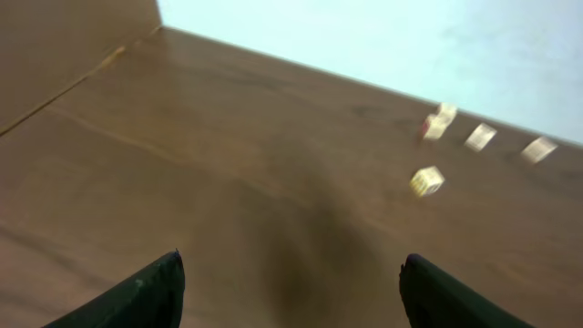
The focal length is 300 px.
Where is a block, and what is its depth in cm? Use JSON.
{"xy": [428, 179], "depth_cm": 46.0}
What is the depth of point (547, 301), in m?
0.384
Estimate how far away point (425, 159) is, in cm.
52.7
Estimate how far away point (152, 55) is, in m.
0.664
